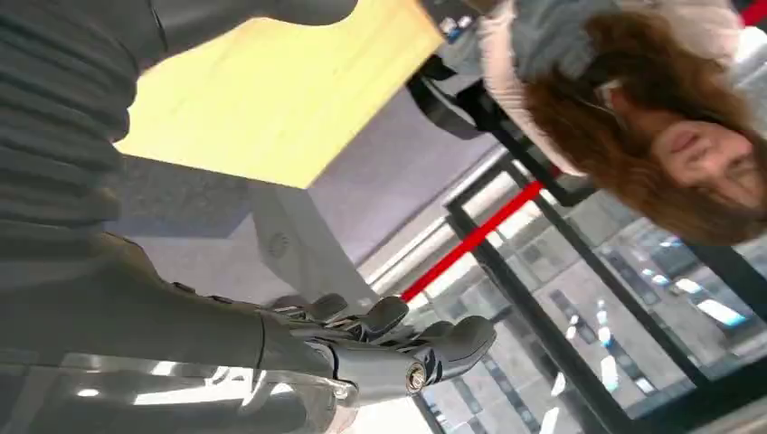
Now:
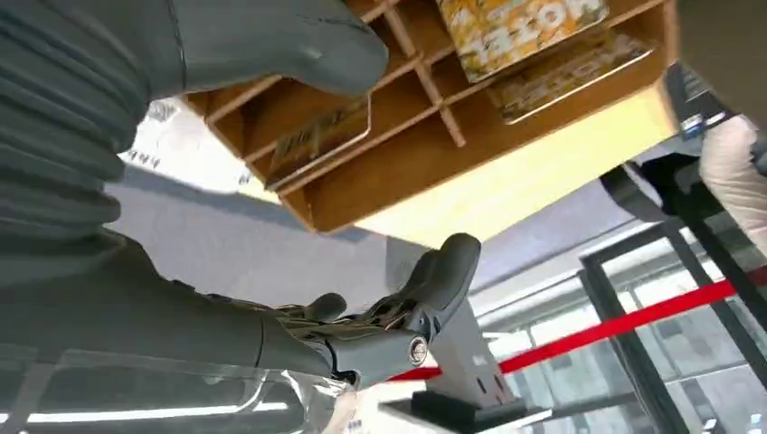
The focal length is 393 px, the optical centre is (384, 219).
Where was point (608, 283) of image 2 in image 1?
[475, 225]
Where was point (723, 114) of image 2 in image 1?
[469, 15]
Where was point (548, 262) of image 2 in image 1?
[419, 216]
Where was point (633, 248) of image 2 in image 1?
[484, 184]
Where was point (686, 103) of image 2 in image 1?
[435, 5]
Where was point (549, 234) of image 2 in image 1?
[412, 189]
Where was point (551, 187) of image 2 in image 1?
[362, 102]
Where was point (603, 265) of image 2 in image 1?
[465, 207]
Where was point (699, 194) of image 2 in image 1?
[498, 109]
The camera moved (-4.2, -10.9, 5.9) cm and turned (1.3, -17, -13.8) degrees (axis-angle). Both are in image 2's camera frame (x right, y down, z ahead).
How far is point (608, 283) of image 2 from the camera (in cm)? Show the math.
Match in image 1: (475, 225)
Lens distortion: small
Without the rotation = (475, 225) rotated by (-1.3, 17, 13.8) degrees = (604, 275)
Shift in y = 275 − 283 = -8 px, too small to triangulate
Estimated depth ≈ 319.5 cm
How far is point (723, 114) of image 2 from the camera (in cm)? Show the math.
Match in image 1: (469, 15)
Lens distortion: small
Without the rotation = (469, 15) rotated by (-1.3, 17, 13.8) degrees = (655, 43)
Shift in y = 43 − 114 = -71 px
Pixels from centre = 43 − 219 = -176 px
Depth = (focal length × move down − pixels from centre × move ahead) / shift = (393 × (-10.9) − (-176) × 5.9) / (-71) = (-4283.7 − (-1038.4)) / (-71) = -3245.3 / (-71) = 45.7 cm
